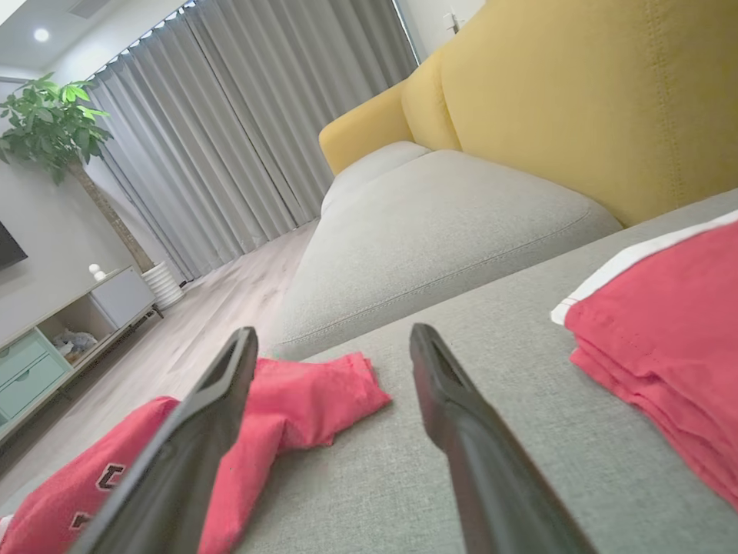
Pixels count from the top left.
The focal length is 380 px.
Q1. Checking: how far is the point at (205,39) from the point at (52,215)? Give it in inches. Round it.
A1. 75 in

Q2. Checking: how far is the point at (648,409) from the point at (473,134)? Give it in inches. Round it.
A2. 46 in

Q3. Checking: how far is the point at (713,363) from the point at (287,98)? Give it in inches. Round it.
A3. 143 in

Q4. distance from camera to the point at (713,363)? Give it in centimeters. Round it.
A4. The depth is 18 cm.

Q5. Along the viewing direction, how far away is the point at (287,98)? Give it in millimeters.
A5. Looks like 3336 mm.

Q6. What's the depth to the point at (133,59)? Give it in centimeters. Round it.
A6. 320 cm.

